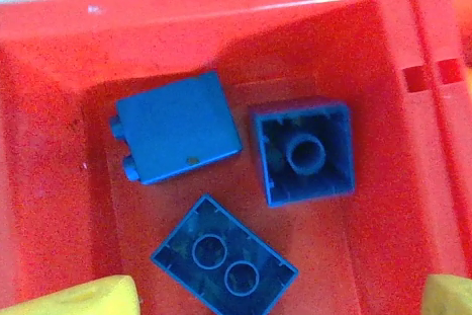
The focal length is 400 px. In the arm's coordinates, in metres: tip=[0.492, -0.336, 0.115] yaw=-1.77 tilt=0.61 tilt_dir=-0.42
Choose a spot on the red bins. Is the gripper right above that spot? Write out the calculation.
Red bins: pixel (418, 141)
Going straight down, the gripper lands at: (253, 260)
Offset right in the image ≈ 0.039 m
Offset up in the image ≈ 0.039 m
Image right, in the arm's axes = (cos(yaw), sin(yaw)) = (cos(-1.77), sin(-1.77)) = (-0.198, -0.980)
Image up, in the arm's axes = (-sin(yaw), cos(yaw)) = (0.980, -0.198)
Move = offset right × image right + offset up × image up = 0.039 × (-0.198, -0.980) + 0.039 × (0.980, -0.198) = (0.030, -0.046) m
Goal = tip + move = (0.492, -0.336) + (0.030, -0.046) = (0.522, -0.382) m
Distance to move = √(0.030² + (-0.046)²) = 0.055 m
Lined up (within 0.02 m)? 0.055 ≥ 0.02, so no
